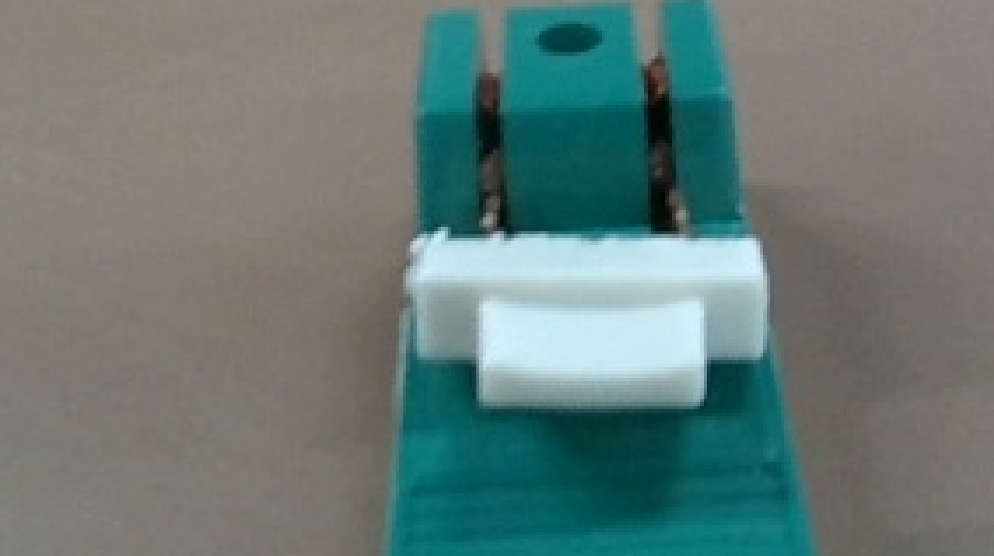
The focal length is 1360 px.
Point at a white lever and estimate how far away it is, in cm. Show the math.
Position in the image: (582, 319)
Edges: (414, 321), (764, 321)
Span in the image = 764 - 414 = 350 px
True span ≈ 3.7 cm
Distance = focal length · true span / span in the image = 1360 · 3.7 / 350 = 14.4 cm
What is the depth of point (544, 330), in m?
0.138
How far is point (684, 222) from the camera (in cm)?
17.3
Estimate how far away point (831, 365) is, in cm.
19.7
